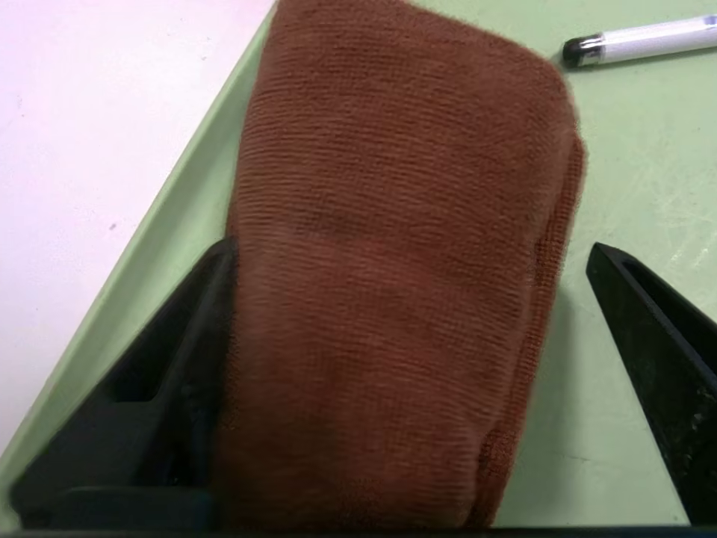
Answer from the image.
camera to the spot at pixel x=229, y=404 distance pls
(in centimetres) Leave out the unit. 9
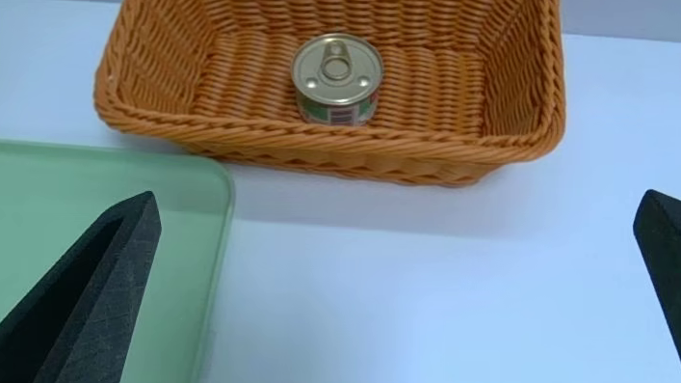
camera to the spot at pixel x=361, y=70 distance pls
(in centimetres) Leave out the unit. 45
